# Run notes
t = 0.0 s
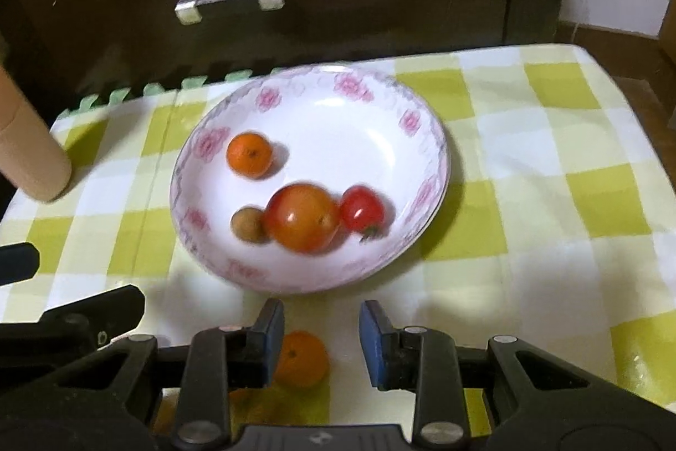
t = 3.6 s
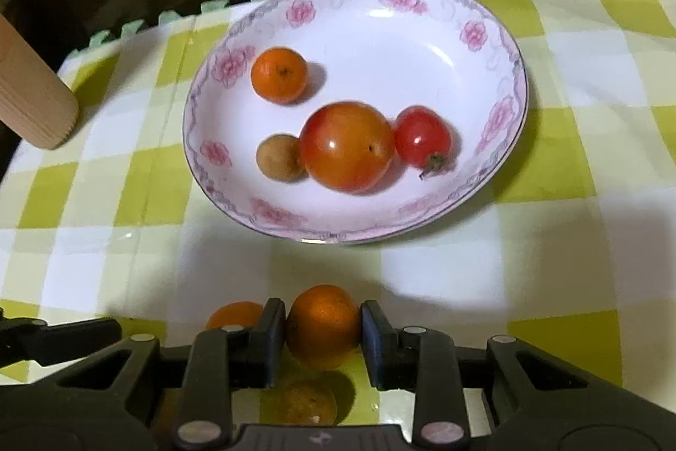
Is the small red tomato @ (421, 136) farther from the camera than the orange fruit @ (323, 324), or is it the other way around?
the small red tomato
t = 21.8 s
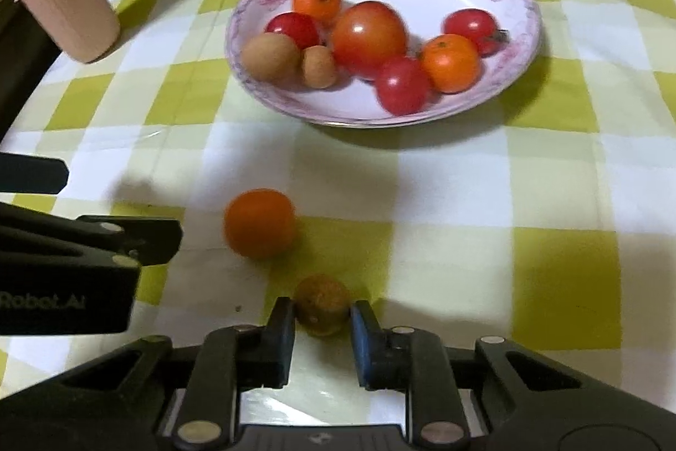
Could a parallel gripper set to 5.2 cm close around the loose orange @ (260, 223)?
yes
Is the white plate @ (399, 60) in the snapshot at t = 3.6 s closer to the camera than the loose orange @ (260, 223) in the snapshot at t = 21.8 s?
no
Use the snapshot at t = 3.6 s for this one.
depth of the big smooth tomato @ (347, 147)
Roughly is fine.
18 cm
